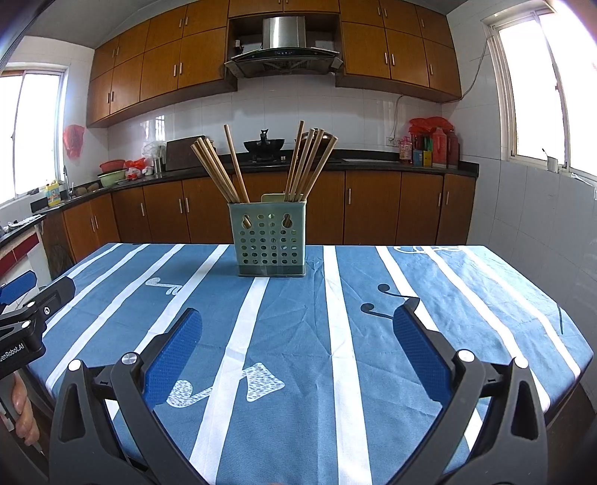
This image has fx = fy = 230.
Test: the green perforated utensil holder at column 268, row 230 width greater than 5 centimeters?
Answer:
yes
